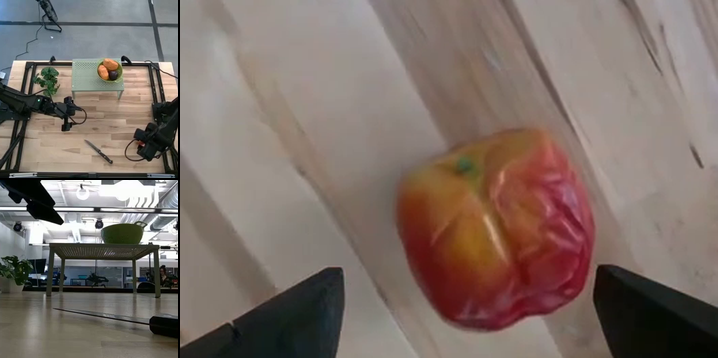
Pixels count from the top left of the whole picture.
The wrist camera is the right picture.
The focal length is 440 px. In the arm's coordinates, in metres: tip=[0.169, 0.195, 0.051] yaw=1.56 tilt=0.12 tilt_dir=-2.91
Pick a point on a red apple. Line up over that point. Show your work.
Red apple: pixel (497, 228)
Where the gripper would land: (477, 264)
Error right in the picture: about 0.005 m
Error up in the picture: about 0.010 m
Picture right, in the arm's axes = (cos(yaw), sin(yaw)) = (cos(1.56), sin(1.56)) = (0.011, 1.000)
Picture up, in the arm's axes = (-sin(yaw), cos(yaw)) = (-1.000, 0.011)
Move = error right * picture right + error up * picture up = 0.005 * (0.011, 1.000) + 0.010 * (-1.000, 0.011) = (-0.010, 0.005) m
Target = tip + move = (0.169, 0.195) + (-0.010, 0.005) = (0.159, 0.200) m
Length of the move = sqrt((-0.010)^2 + 0.005^2) = 0.011 m
Lined up to begin with (within 0.02 m)? 0.011 < 0.02, so yes
